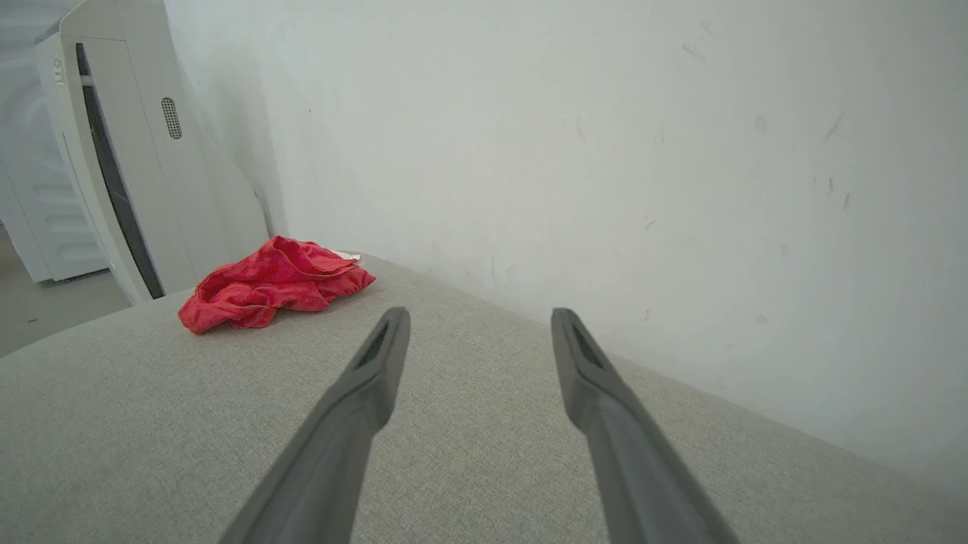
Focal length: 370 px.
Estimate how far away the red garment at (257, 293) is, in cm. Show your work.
True size ≈ 18.1 cm
Endpoints: (189, 328), (335, 254)
Size in the image = √((335 − 189)² + (328 − 254)²) = 164 px
Distance = focal length × true size ÷ size in the image = 370 × 18.1 ÷ 164 = 40.8 cm
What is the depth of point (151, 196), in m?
0.827
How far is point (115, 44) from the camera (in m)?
0.690
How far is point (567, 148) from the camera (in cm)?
51.9
